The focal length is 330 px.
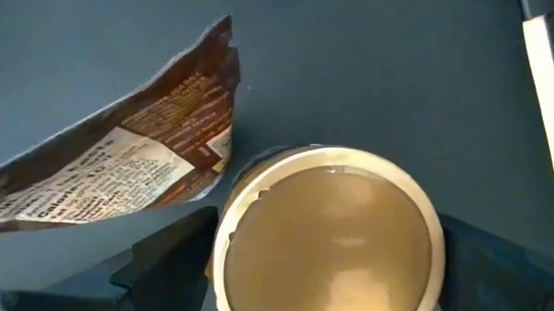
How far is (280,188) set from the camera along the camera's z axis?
0.076 meters

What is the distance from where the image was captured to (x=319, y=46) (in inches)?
7.26

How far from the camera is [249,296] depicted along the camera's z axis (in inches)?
3.05

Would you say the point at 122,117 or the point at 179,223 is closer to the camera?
the point at 122,117

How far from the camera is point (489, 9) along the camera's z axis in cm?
19.6

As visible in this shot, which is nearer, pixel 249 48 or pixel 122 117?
pixel 122 117

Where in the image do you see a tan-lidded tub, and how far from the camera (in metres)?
(327, 248), 0.079 metres

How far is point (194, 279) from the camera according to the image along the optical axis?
0.085m

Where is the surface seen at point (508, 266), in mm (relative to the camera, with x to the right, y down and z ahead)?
(47, 22, 64)

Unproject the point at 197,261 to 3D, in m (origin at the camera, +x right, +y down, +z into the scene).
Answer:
(-0.021, 0.028, 0.087)

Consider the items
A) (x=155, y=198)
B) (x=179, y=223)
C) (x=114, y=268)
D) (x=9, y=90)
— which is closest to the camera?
(x=114, y=268)

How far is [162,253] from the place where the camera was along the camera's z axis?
0.072 m

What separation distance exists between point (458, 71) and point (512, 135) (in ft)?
0.173

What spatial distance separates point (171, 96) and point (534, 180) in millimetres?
226

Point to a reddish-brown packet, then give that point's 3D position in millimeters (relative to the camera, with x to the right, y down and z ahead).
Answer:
(107, 175), at (-47, 6, 93)

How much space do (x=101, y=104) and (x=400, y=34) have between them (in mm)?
167

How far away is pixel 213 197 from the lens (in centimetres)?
17.9

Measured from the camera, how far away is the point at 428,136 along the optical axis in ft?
0.631

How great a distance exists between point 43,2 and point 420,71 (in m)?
0.202
